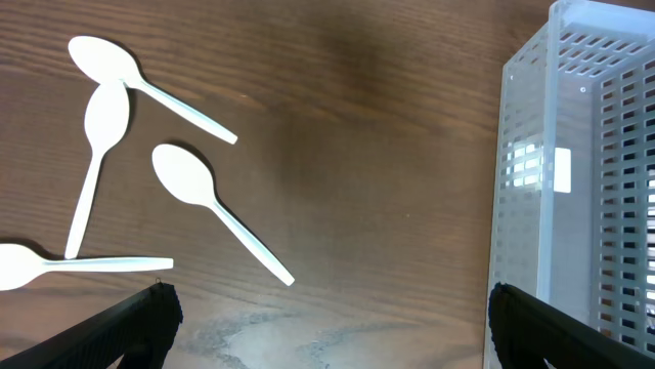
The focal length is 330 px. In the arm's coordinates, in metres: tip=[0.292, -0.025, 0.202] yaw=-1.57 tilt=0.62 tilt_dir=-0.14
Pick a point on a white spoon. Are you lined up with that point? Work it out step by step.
White spoon: pixel (180, 169)
Spot straight below the gripper: (305, 257)
Gap right in the image ≈ -0.115 m
Gap up in the image ≈ 0.077 m
Image right, in the arm's axes = (cos(yaw), sin(yaw)) = (cos(-1.57), sin(-1.57)) = (0.001, -1.000)
Image up, in the arm's axes = (-sin(yaw), cos(yaw)) = (1.000, 0.001)
Move = gap right · image right + gap up · image up = -0.115 · (0.001, -1.000) + 0.077 · (1.000, 0.001) = (0.077, 0.115) m
Goal = tip + move = (0.292, -0.025) + (0.077, 0.115) = (0.369, 0.090) m
Length of the move = √(0.077² + 0.115²) = 0.138 m
Lined up (within 0.02 m)? 0.138 ≥ 0.02, so no
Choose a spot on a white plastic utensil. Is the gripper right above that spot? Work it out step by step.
White plastic utensil: pixel (24, 265)
Spot straight below the gripper: (305, 257)
Gap right in the image ≈ -0.238 m
Gap up in the image ≈ -0.009 m
Image right, in the arm's axes = (cos(yaw), sin(yaw)) = (cos(-1.57), sin(-1.57)) = (0.001, -1.000)
Image up, in the arm's axes = (-sin(yaw), cos(yaw)) = (1.000, 0.001)
Move = gap right · image right + gap up · image up = -0.238 · (0.001, -1.000) + (-0.009) · (1.000, 0.001) = (-0.009, 0.238) m
Goal = tip + move = (0.292, -0.025) + (-0.009, 0.238) = (0.283, 0.213) m
Length of the move = √((-0.009)² + 0.238²) = 0.238 m
Lined up (within 0.02 m)? 0.238 ≥ 0.02, so no
